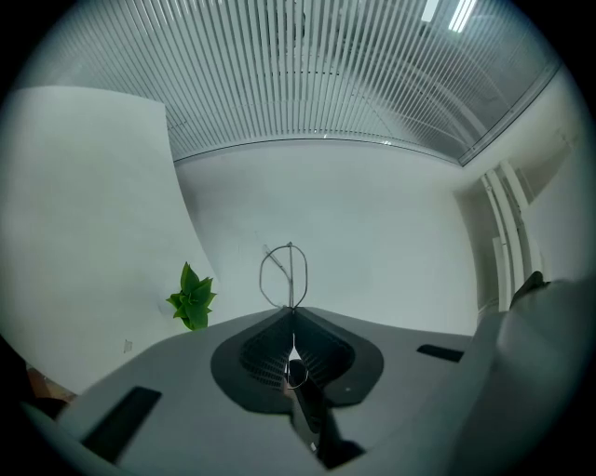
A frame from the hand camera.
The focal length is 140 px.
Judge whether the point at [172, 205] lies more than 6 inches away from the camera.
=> yes
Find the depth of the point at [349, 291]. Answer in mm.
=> roughly 640 millimetres
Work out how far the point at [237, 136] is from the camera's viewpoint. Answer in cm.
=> roughly 44.8 centimetres
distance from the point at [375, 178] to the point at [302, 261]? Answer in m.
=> roughly 0.552 metres
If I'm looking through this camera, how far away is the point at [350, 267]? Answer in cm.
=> roughly 65.7 centimetres
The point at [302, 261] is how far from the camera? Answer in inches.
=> roughly 25.9 inches
